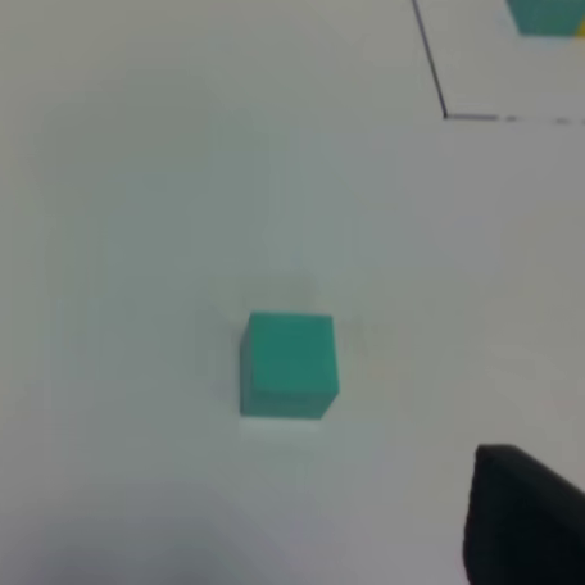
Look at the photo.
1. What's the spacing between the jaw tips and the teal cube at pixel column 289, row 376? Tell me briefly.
The teal cube at pixel column 289, row 376 is 233 millimetres away.
